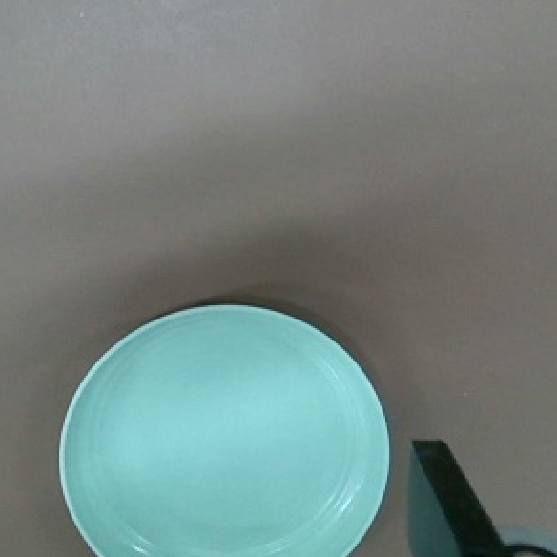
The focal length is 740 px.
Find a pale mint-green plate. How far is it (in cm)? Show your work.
Position in the image: (226, 445)
Edges: (60, 456), (388, 456)
Apparent size = 388 − 60 = 328 px
Physical size ≈ 19.7 cm
Distance from the camera = focal length × physical size ÷ apparent size = 740 × 19.7 ÷ 328 = 44.4 cm
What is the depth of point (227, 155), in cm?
43.7
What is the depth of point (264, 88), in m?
0.431
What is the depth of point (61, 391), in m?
0.456
